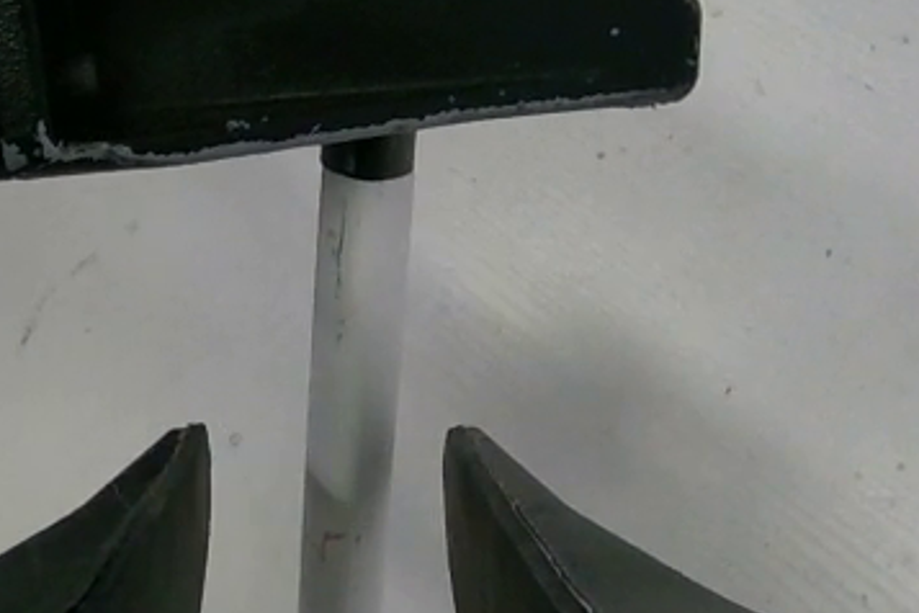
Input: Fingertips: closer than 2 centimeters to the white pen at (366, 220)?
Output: nope
